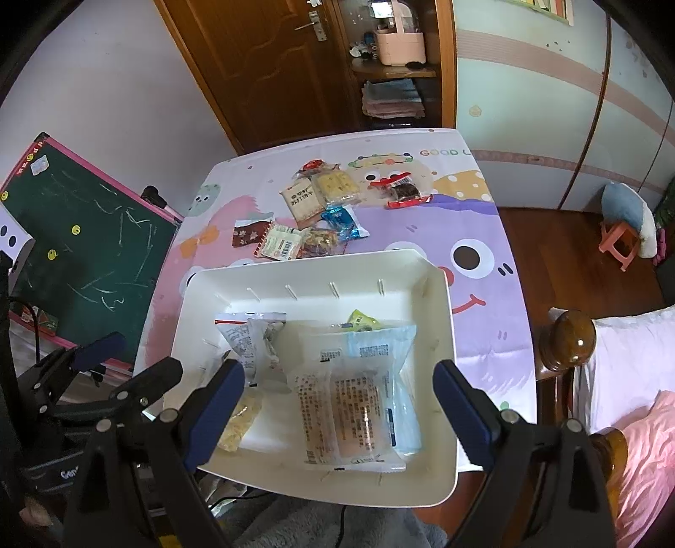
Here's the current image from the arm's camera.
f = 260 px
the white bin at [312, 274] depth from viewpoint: 30 cm.
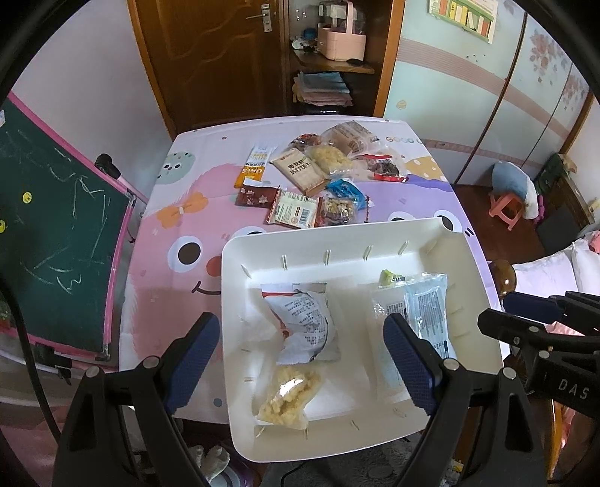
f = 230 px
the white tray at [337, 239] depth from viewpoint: 29 cm.
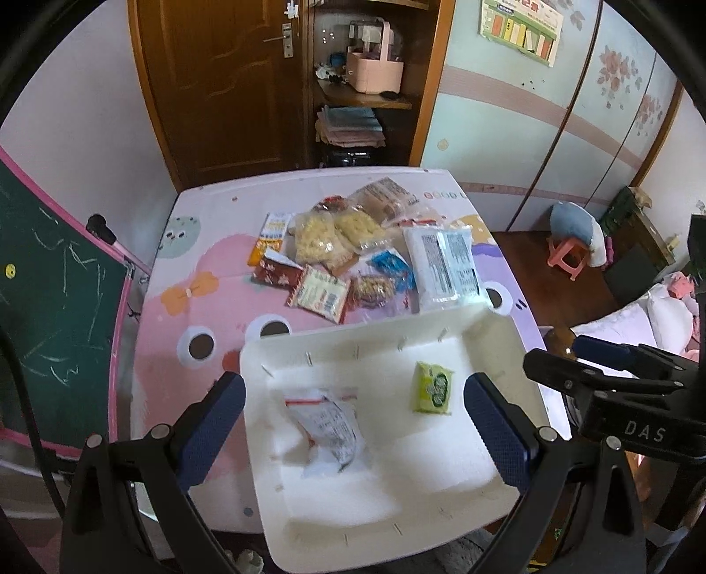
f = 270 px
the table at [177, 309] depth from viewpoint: 36 cm.
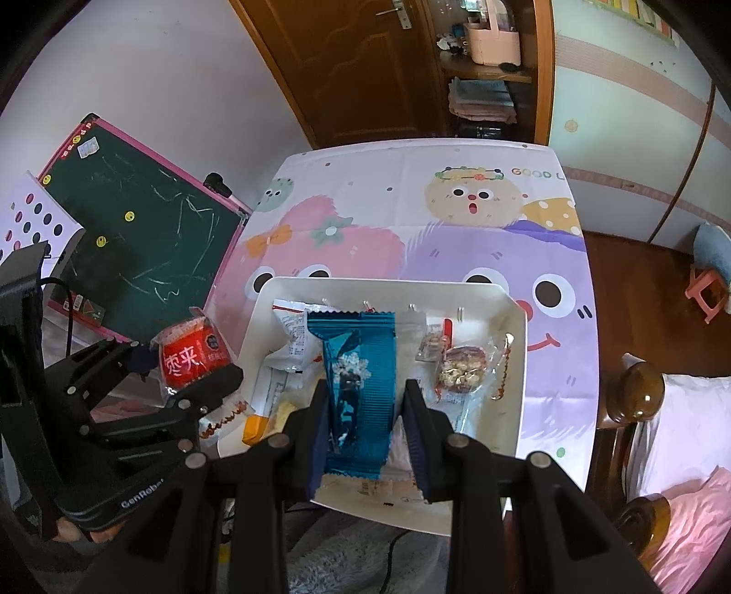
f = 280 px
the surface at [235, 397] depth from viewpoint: 17 cm.
